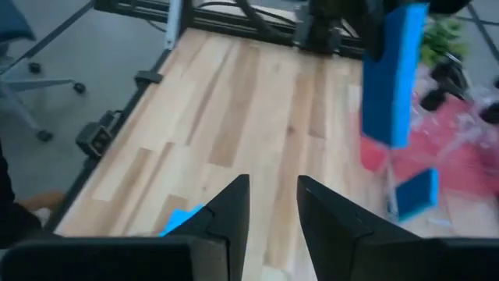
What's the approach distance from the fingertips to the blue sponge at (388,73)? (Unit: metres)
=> 0.107 m
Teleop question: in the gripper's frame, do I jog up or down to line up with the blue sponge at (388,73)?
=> up
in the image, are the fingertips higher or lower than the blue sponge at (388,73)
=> lower
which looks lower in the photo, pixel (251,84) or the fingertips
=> the fingertips
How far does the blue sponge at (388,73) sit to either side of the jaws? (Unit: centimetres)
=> 9.9 cm right
